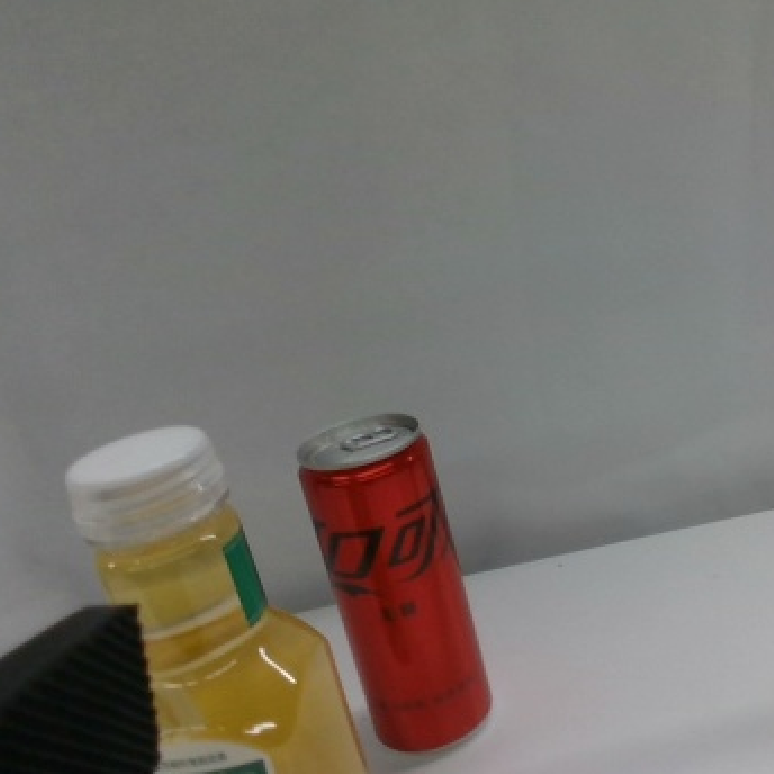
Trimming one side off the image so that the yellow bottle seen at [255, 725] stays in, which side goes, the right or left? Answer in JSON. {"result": "right"}
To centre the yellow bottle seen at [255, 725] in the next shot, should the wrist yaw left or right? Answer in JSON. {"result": "left"}
